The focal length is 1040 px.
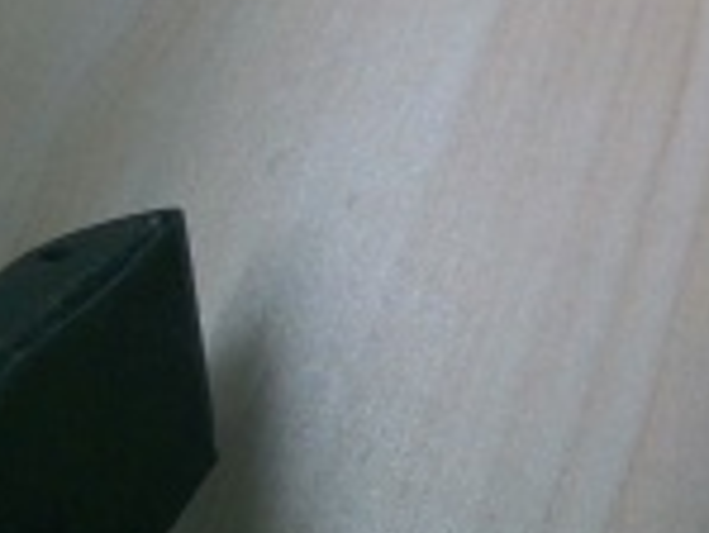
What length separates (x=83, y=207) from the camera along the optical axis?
0.118 metres

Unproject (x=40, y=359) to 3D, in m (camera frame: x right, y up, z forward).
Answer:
(-0.019, -0.006, 0.073)

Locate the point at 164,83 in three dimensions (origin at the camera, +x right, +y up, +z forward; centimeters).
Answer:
(-2.0, 2.1, 12.2)

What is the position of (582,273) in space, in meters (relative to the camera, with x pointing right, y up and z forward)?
(0.023, -0.001, 0.104)

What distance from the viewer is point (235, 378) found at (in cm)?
10.7

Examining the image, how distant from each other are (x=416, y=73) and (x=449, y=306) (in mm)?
28

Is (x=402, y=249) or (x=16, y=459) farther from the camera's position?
(x=402, y=249)

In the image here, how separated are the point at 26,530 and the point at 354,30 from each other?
0.222 ft

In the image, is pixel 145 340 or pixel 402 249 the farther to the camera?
pixel 402 249

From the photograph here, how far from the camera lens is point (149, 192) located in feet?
0.384

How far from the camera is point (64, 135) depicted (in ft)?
0.400

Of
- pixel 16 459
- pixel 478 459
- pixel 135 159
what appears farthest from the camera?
pixel 135 159

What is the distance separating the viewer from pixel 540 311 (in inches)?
4.06

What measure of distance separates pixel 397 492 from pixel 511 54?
1.94 inches

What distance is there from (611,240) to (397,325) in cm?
2.3

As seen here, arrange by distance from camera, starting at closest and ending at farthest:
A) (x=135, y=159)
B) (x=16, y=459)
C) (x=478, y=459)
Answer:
(x=16, y=459) → (x=478, y=459) → (x=135, y=159)

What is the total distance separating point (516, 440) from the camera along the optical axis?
99mm

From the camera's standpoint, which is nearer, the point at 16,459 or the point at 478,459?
the point at 16,459

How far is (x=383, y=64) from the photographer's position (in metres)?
0.118

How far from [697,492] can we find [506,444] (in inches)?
0.72

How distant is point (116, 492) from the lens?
81 millimetres

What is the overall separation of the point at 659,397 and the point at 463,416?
1.9cm

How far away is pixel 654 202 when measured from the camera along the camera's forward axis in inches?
4.13
